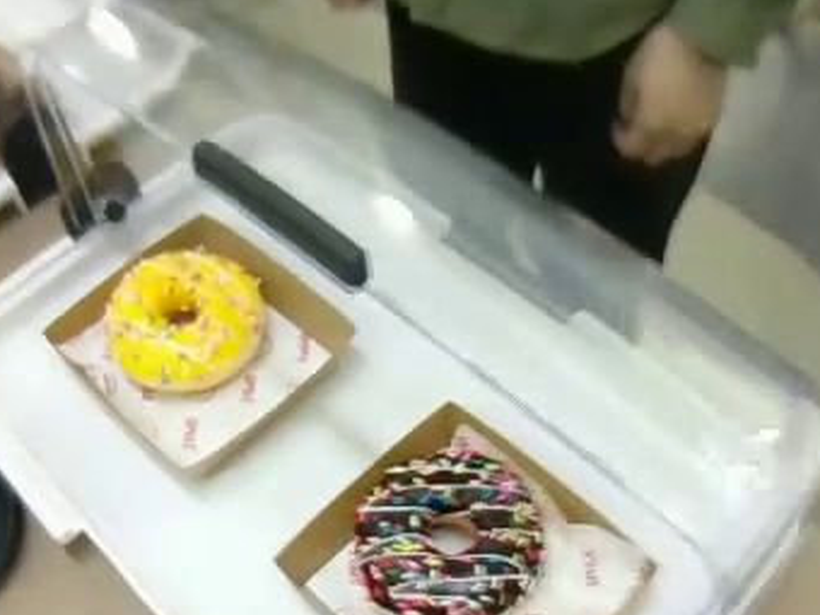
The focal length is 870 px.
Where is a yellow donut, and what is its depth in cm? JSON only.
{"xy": [184, 312], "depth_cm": 51.9}
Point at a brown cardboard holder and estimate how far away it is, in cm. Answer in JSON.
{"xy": [285, 295], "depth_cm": 51.8}
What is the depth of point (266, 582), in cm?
44.4
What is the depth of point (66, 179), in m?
0.51
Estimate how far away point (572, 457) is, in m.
0.46
